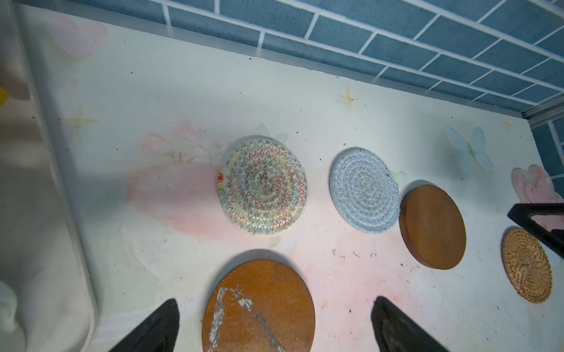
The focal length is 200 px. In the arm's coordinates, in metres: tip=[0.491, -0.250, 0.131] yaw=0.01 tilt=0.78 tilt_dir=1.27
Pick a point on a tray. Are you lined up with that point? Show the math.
Tray: pixel (61, 213)
Going straight down, the gripper lands at: (240, 276)
Offset right in the picture ≈ -0.153 m
Offset up in the picture ≈ 0.053 m
Picture right, in the arm's axes = (cos(yaw), sin(yaw)) = (cos(0.01), sin(0.01)) = (1.000, 0.010)
Picture up, in the arm's axes = (-sin(yaw), cos(yaw)) = (-0.010, 1.000)
Move = offset right × picture right + offset up × picture up = -0.153 × (1.000, 0.010) + 0.053 × (-0.010, 1.000) = (-0.154, 0.051) m
Target = tip + move = (0.491, -0.250) + (-0.154, 0.051) = (0.337, -0.199) m
Distance to move = √((-0.154)² + 0.051²) = 0.162 m
Lined up (within 0.02 m)? 0.162 ≥ 0.02, so no
